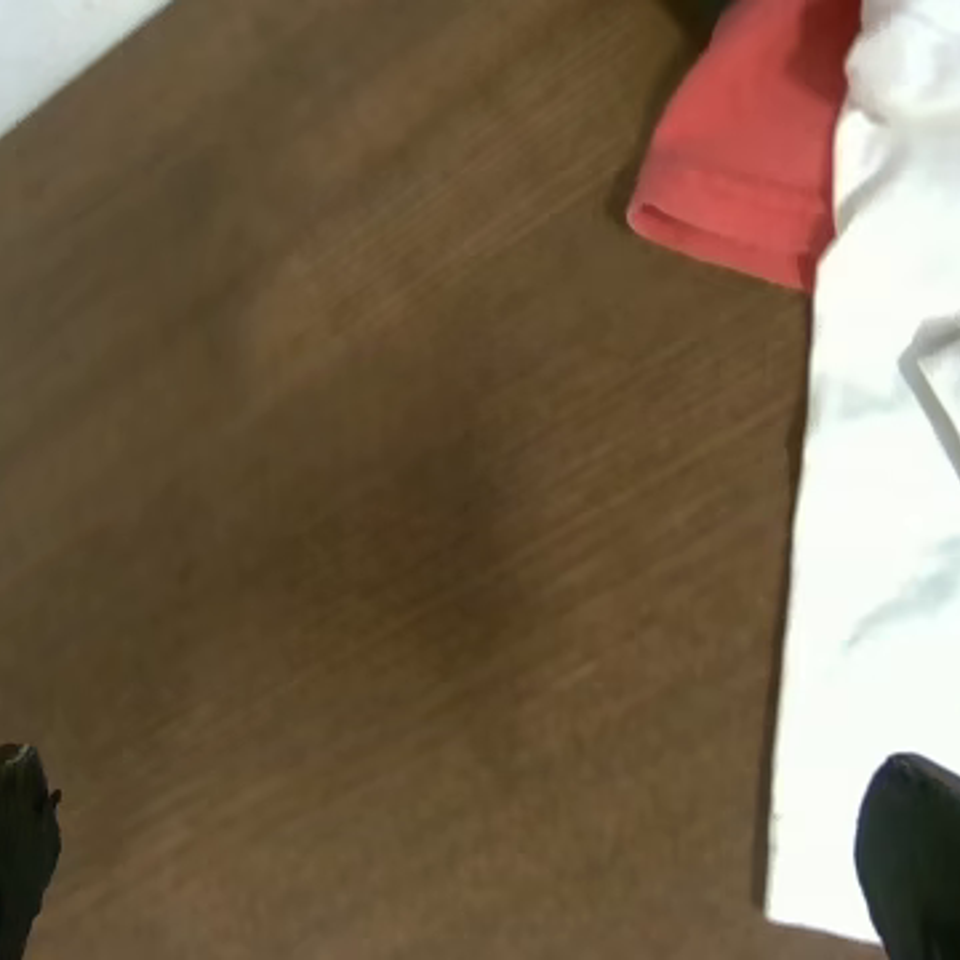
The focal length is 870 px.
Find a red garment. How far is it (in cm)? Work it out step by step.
Pixel: (734, 190)
Edge pixels: (675, 98), (830, 145)
Size in pixels = √((830 − 675)² + (145 − 98)²) = 162 px
True size ≈ 3.8 cm
Distance from the camera = focal length × true size / size in pixels = 870 × 3.8 / 162 = 20.4 cm
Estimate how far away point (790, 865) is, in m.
0.179
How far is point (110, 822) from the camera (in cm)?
23.8
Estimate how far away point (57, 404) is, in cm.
27.3
